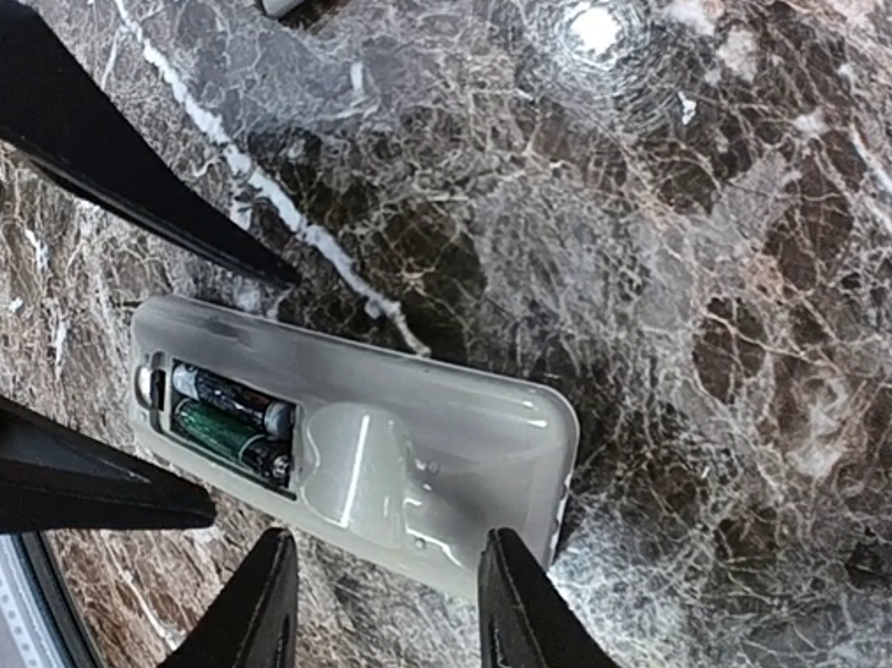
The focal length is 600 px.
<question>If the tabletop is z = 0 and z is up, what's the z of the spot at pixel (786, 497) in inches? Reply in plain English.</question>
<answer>Its height is 0.0 inches.</answer>
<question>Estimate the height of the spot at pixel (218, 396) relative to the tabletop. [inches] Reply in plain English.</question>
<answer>Its height is 0.8 inches.</answer>
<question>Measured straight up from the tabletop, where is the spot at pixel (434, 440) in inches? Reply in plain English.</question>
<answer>It's 1.1 inches up.</answer>
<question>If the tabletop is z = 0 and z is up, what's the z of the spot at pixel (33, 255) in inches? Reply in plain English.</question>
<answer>It's 0.0 inches up.</answer>
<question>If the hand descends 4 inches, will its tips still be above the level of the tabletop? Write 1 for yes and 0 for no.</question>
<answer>0</answer>
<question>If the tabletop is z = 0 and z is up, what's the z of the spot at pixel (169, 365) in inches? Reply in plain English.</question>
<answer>Its height is 0.8 inches.</answer>
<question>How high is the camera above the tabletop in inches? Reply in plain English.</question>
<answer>It's 4.8 inches up.</answer>
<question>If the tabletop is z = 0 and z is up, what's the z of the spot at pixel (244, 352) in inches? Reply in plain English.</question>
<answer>Its height is 0.8 inches.</answer>
